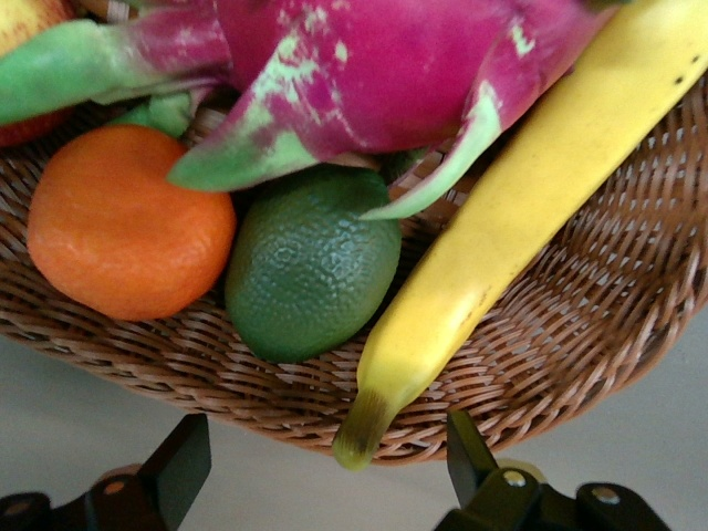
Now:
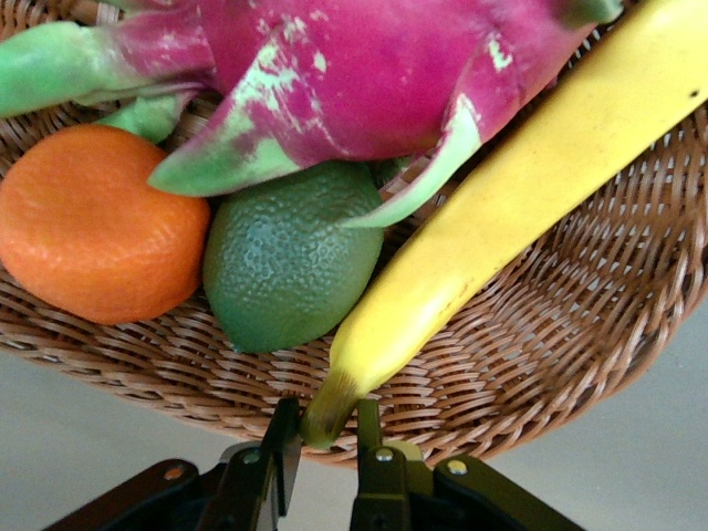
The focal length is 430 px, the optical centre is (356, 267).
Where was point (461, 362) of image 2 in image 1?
[470, 356]
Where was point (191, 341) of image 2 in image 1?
[202, 334]
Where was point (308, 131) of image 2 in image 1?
[327, 123]
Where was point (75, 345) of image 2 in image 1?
[86, 336]
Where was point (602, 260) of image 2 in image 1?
[612, 255]
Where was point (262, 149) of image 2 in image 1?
[281, 143]
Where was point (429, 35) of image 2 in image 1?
[452, 26]
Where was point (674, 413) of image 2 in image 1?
[679, 409]
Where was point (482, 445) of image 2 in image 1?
[491, 438]
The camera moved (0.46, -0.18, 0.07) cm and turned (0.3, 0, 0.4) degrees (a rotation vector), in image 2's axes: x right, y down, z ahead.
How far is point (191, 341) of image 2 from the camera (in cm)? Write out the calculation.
Match in image 1: (202, 334)
Lens distortion: small
Without the rotation = (202, 334) rotated by (-0.3, 0, -0.4) degrees = (202, 337)
Disparity in x = 202 - 191 = 11 px
Pixels from centre = 202 - 356 = -154 px
Depth = (focal length * move right - pixels from centre * move ahead) / disparity = (430 * 0.46 - (-154) * 0.07) / 11 = (197.8 - (-10.78)) / 11 = 208.58 / 11 = 19.0 cm
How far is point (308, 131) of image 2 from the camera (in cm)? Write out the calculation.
Match in image 1: (327, 123)
Lens distortion: small
Without the rotation = (327, 123) rotated by (-0.3, 0, -0.4) degrees = (326, 126)
Disparity in x = 326 - 308 = 18 px
Pixels from centre = 326 - 356 = -30 px
Depth = (focal length * move right - pixels from centre * move ahead) / disparity = (430 * 0.46 - (-30) * 0.07) / 18 = (197.8 - (-2.1)) / 18 = 199.9 / 18 = 11.1 cm
